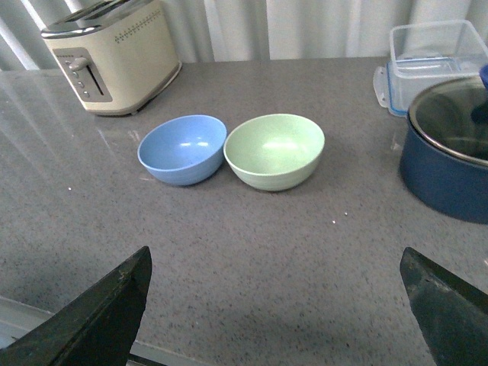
Laterally, the round pale mint-green matte bowl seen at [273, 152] lies away from the gripper tips by 35 millimeters right.
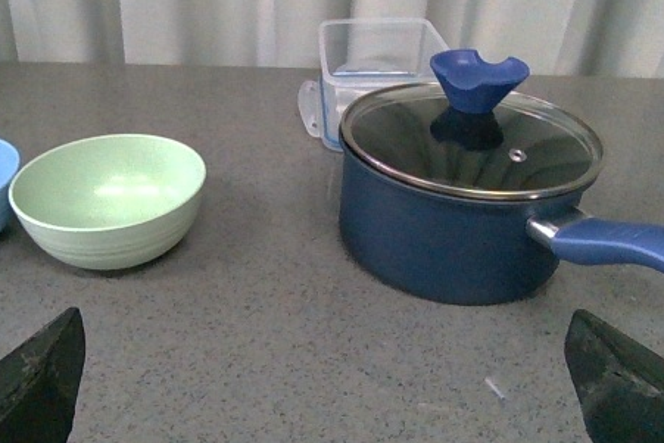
Laterally, the round pale mint-green matte bowl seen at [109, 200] lies away from the gripper tips by 133 millimeters left.
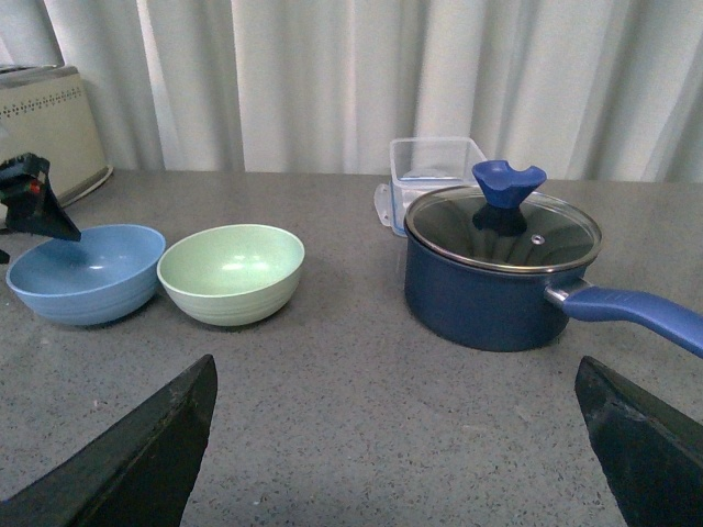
Laterally, the round pale mint-green matte bowl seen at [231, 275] lies away from the gripper tips by 137 millimeters left.
